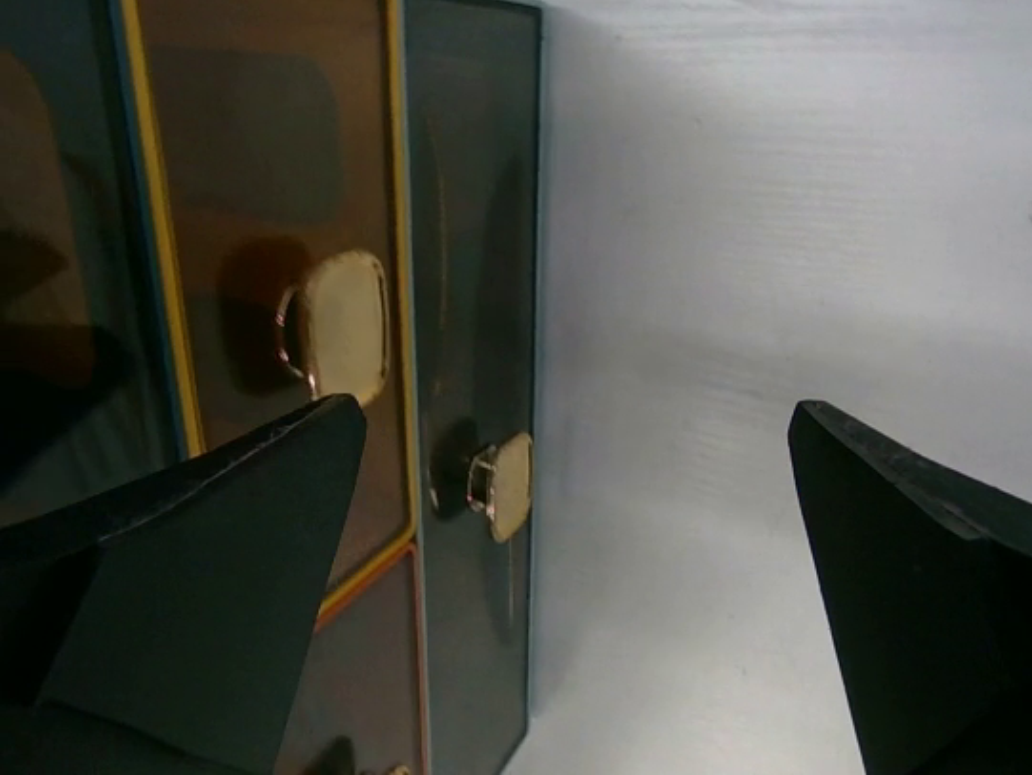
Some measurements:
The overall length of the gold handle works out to 37 mm.
